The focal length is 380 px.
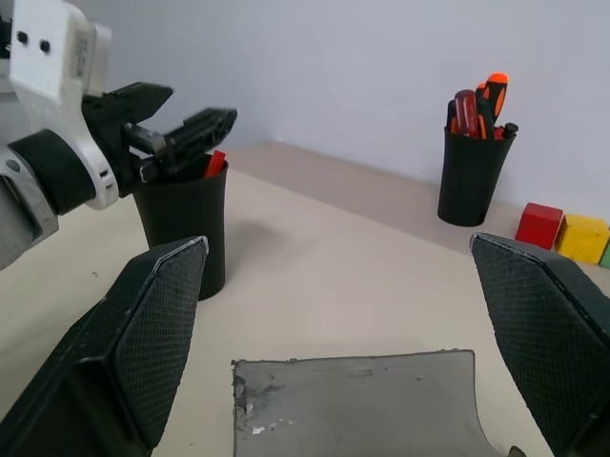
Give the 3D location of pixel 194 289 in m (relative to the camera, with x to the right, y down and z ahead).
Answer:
(-0.026, 0.015, 0.092)

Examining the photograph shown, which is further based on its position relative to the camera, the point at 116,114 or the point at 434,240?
the point at 434,240

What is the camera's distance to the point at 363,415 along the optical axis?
0.224 m

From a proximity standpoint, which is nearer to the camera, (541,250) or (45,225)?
(541,250)

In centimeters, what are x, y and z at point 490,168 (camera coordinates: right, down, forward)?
(22.4, -7.0, 44.2)

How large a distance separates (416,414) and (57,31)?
283 millimetres

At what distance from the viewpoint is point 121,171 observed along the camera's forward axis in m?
0.234

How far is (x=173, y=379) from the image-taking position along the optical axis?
7.7 cm

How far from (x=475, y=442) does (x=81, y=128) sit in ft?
0.918

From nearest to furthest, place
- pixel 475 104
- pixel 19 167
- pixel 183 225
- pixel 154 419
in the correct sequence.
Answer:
1. pixel 154 419
2. pixel 19 167
3. pixel 183 225
4. pixel 475 104

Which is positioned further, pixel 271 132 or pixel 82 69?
pixel 271 132

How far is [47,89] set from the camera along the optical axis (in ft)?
0.635

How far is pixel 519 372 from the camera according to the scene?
0.078m

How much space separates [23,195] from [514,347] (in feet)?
0.743

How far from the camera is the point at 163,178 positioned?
0.266m

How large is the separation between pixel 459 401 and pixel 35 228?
26.5 centimetres

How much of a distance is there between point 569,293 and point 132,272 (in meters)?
0.080

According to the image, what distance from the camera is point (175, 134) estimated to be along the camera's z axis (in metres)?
0.255

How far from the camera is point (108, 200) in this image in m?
0.229

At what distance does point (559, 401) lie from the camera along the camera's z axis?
0.066 meters

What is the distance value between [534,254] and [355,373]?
184mm

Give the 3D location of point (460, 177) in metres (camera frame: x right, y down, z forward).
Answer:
(0.194, -0.061, 0.455)

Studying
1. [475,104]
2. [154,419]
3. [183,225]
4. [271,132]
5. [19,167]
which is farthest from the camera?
[271,132]
